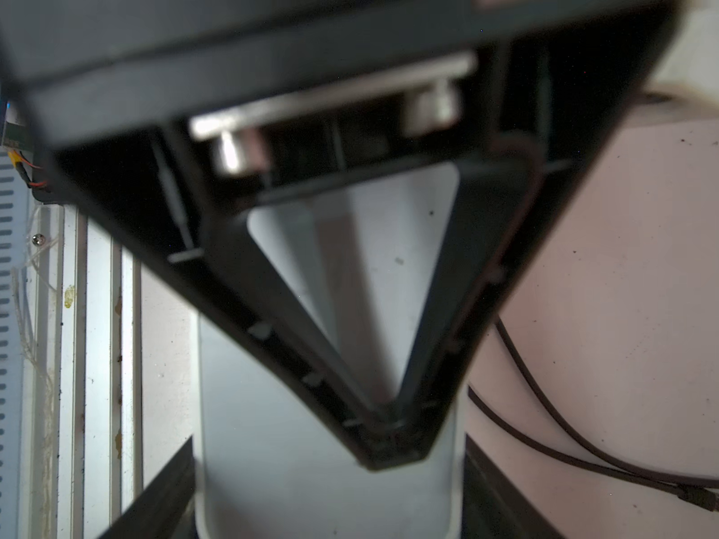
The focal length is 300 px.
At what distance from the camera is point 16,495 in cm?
20.6

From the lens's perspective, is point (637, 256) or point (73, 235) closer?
point (73, 235)

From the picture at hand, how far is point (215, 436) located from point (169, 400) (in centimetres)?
21.4

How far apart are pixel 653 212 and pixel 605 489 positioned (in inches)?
9.21

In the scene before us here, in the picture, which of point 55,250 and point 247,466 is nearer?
point 247,466

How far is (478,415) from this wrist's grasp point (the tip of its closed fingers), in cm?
21.9

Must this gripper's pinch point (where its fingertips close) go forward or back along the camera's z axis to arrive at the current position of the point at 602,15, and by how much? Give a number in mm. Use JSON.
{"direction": "back", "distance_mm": 54}

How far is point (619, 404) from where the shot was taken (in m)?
0.290

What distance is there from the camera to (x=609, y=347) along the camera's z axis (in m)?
0.294

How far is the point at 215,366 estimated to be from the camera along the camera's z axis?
2.72 inches

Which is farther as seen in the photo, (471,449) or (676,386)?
(676,386)

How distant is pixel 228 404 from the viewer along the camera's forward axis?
0.231ft

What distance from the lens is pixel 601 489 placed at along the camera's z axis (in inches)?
10.98

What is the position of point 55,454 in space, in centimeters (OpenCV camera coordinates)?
(-24.5, 14.0, 21.5)

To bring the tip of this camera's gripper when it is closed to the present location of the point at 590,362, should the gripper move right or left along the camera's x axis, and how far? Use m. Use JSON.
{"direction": "right", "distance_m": 0.212}

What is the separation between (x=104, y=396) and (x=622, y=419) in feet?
1.441

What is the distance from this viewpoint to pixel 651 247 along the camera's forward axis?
1.020 ft

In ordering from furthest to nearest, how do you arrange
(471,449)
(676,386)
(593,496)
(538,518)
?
(676,386), (593,496), (471,449), (538,518)

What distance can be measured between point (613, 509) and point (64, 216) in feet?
1.714

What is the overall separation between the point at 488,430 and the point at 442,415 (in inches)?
9.43

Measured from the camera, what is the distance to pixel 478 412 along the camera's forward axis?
0.270 m

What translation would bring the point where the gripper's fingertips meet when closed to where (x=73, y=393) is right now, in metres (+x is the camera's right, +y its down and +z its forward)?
(-0.224, 0.046, 0.130)

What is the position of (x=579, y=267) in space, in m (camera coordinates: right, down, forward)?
(0.196, -0.002, 0.299)

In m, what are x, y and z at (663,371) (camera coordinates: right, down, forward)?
(0.263, 0.083, 0.299)

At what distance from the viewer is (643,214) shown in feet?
1.029

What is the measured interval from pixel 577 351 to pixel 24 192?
0.502m

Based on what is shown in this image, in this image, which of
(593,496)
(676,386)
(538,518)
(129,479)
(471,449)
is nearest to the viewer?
(538,518)
